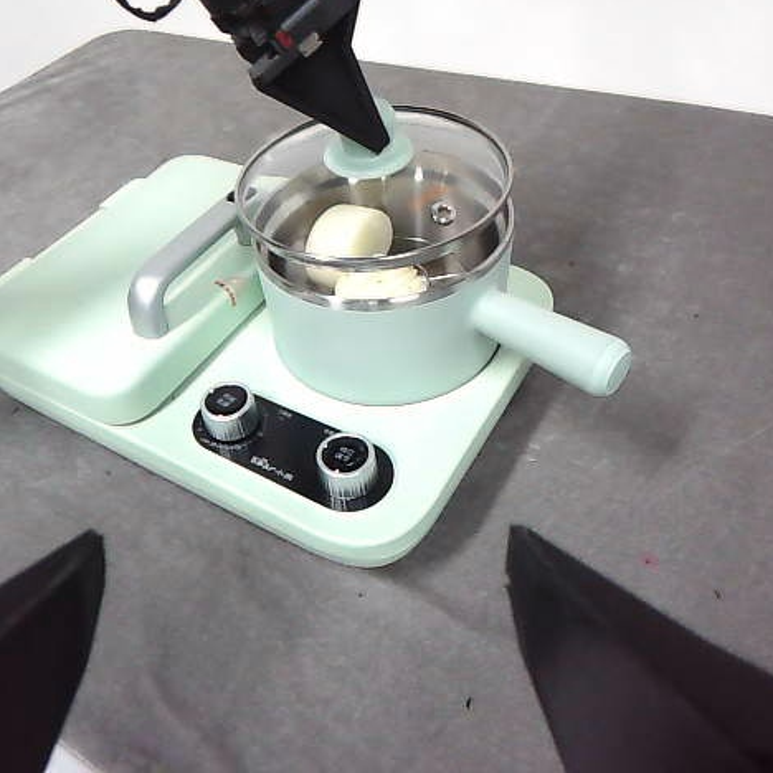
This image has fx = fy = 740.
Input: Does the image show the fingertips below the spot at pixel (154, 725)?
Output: no
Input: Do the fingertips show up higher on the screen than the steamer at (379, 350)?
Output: no
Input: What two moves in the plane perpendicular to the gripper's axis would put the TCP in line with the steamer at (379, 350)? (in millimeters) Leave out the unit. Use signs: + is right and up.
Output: 43, -69
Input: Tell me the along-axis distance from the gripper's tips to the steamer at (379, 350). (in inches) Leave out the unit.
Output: 11.6
